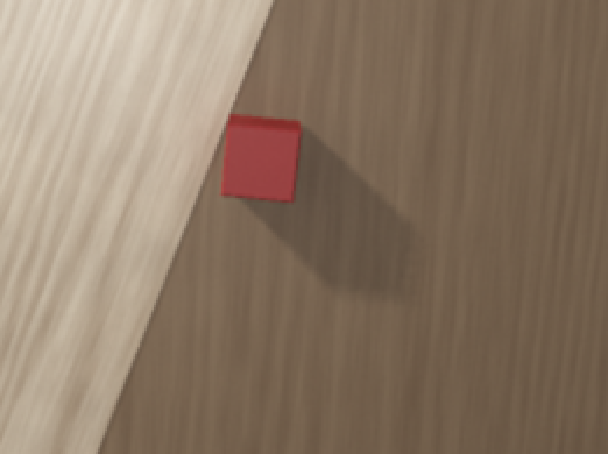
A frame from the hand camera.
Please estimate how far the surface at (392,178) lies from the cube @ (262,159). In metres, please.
0.051 m
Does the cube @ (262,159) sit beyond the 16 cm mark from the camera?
Yes
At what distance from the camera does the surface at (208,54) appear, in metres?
0.411 m
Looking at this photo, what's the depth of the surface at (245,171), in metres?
0.397 m
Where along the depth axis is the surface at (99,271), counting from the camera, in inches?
16.8 in
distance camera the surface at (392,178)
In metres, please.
0.423 m
